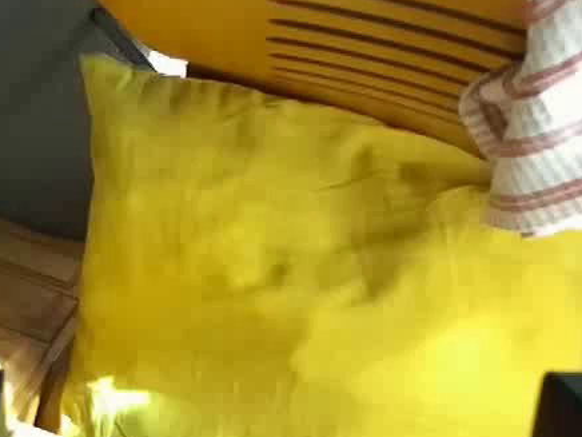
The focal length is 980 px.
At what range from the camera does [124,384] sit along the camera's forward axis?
776 millimetres

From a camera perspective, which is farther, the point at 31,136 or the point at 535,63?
the point at 31,136

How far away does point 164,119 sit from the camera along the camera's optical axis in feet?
2.43

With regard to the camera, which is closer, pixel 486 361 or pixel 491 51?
pixel 491 51

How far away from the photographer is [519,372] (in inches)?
30.15

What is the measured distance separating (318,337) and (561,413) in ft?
1.90

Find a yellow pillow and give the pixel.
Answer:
(327, 296)

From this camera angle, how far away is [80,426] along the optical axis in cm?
77.8

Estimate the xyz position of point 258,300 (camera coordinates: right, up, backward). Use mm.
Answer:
(-25, -61, -740)

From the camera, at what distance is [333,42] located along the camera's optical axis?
629 millimetres

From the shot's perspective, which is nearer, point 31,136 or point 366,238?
point 366,238

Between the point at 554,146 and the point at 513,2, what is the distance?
7.5 cm

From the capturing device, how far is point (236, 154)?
29.15 inches

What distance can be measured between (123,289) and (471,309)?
25.9cm

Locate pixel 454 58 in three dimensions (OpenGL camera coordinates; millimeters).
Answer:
(90, 91, -608)

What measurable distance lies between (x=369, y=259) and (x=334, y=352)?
2.84 inches

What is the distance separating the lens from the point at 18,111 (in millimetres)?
1215

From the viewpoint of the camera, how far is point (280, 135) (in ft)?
2.43
